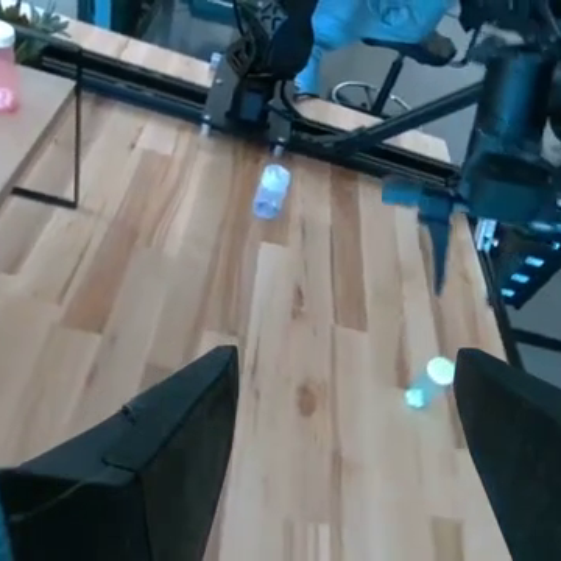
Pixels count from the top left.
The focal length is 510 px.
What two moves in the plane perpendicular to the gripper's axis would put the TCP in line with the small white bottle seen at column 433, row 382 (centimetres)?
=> It's 11 centimetres to the right and 20 centimetres down in the gripper's frame.
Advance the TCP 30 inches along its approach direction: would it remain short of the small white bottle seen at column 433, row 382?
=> no
